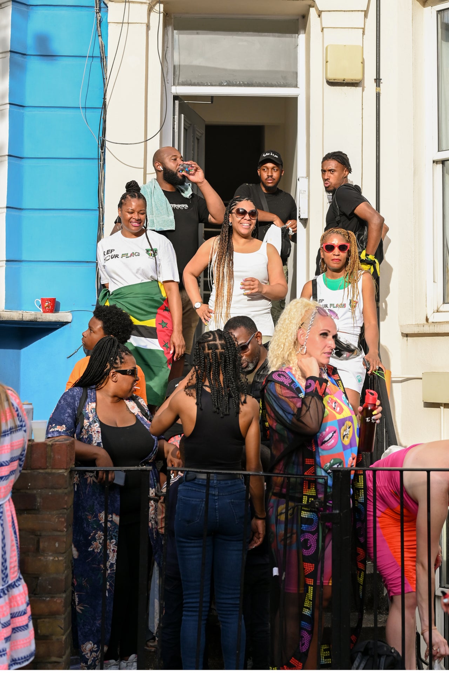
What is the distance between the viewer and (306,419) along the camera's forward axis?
6.82 meters

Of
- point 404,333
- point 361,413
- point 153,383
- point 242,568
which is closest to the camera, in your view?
point 242,568

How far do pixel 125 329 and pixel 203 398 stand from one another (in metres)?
2.48

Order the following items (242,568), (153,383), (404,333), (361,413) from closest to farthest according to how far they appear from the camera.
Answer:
(242,568) → (361,413) → (153,383) → (404,333)

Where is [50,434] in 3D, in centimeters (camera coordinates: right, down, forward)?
(-94, 53, 758)

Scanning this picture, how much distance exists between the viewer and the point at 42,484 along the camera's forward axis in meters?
6.36

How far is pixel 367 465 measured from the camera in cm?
967

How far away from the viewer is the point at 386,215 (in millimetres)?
12992

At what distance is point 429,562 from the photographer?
676 cm

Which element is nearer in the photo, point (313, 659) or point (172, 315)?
point (313, 659)

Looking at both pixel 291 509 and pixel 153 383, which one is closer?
pixel 291 509

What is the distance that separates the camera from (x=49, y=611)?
623 cm

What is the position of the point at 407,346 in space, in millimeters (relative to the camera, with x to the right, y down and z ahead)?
(1662, 87, 12727)

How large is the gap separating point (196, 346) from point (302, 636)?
5.11 ft

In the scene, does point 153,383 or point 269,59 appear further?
point 269,59

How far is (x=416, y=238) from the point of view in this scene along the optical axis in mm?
12945

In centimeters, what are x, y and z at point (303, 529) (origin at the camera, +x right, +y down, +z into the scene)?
(39, 96, 701)

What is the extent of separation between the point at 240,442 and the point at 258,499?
427 mm

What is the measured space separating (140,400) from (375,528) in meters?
2.18

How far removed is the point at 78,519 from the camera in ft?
24.7

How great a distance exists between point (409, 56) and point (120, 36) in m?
2.68

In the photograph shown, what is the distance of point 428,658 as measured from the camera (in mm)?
7062

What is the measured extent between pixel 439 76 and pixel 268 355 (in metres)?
5.99
